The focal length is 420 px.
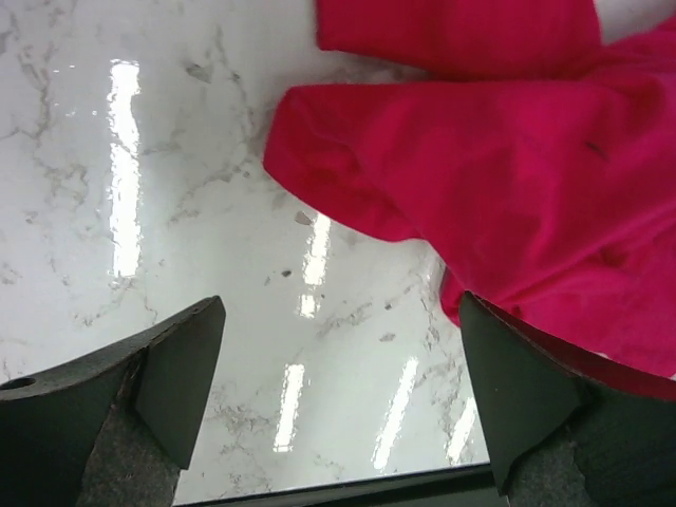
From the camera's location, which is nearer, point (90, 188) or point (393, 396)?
point (90, 188)

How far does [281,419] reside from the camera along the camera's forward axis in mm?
279

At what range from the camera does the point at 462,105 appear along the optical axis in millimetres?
178

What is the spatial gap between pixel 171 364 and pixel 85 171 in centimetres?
12.5

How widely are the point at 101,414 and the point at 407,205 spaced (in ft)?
0.503

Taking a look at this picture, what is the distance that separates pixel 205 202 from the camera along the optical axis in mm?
205

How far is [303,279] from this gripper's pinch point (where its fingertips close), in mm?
92

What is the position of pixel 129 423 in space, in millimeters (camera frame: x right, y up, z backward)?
(-44, -35, -84)

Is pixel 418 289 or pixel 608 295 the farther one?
pixel 608 295

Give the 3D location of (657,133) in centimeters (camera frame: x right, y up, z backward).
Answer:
(14.2, 5.5, -18.5)

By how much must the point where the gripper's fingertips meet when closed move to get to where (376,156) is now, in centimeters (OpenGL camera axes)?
(1.6, 6.2, -3.5)

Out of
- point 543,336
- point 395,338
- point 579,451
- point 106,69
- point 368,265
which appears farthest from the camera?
point 395,338

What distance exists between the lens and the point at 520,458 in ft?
0.324

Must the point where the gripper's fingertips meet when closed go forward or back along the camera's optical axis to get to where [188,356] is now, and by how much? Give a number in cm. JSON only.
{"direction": "back", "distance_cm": 3.4}

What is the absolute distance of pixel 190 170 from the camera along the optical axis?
0.197m

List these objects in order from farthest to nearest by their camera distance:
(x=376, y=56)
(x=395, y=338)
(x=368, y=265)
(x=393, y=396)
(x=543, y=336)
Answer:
(x=393, y=396) → (x=395, y=338) → (x=368, y=265) → (x=376, y=56) → (x=543, y=336)

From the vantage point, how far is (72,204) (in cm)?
18.7

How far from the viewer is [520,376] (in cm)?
9.8

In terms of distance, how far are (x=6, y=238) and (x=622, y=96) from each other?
0.942 feet

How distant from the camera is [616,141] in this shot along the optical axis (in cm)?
18.8

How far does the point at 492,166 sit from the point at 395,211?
2.35 inches

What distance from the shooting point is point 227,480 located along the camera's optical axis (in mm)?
288

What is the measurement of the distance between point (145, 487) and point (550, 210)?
0.187 metres

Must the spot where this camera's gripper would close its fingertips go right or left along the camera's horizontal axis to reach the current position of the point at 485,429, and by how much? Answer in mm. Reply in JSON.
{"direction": "right", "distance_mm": 44}

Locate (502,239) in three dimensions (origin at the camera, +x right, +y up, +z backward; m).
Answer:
(0.075, 0.008, -0.195)

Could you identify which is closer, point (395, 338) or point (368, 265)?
point (368, 265)

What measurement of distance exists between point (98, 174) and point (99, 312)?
0.238 feet
